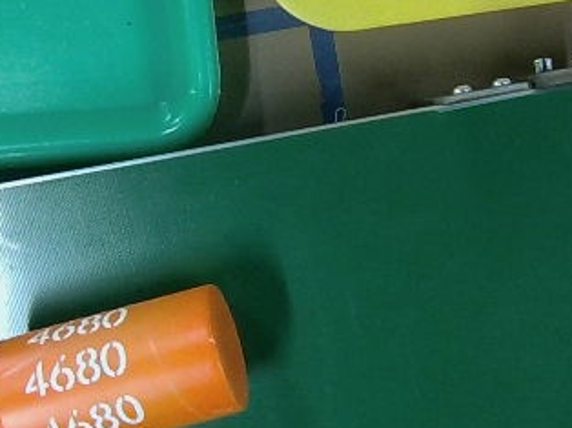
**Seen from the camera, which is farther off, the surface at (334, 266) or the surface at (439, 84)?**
The surface at (439, 84).

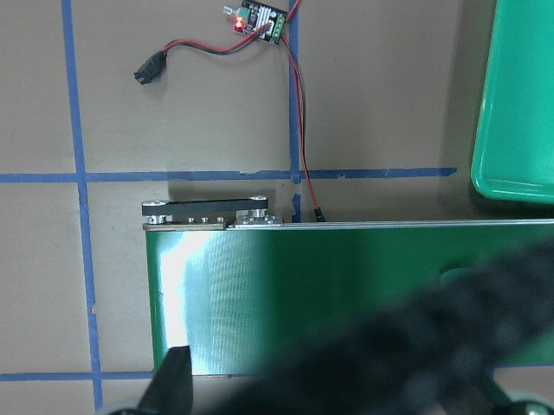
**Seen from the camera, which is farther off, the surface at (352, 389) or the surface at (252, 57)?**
The surface at (252, 57).

